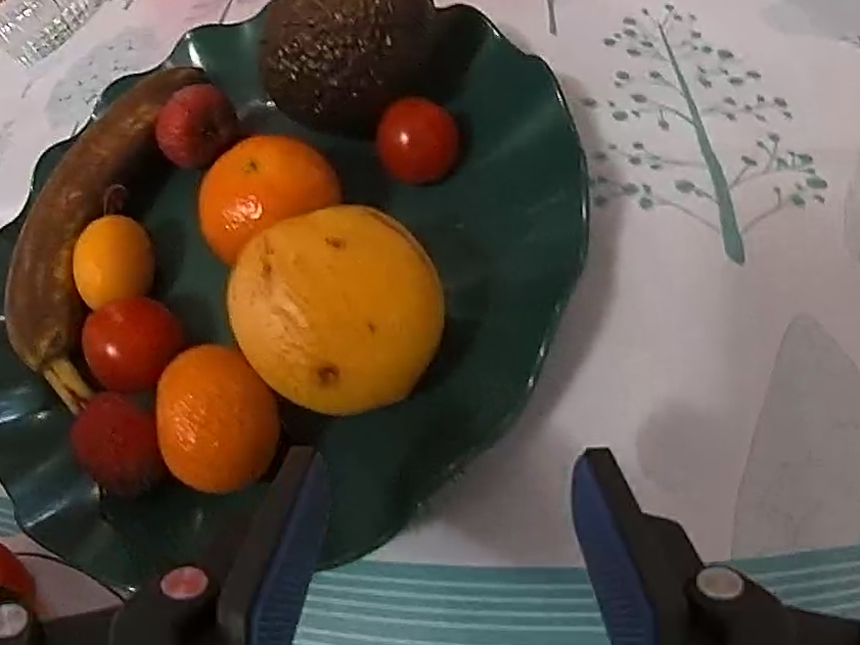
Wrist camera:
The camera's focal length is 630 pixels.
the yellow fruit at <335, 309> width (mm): 51
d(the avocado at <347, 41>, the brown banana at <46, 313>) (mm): 142
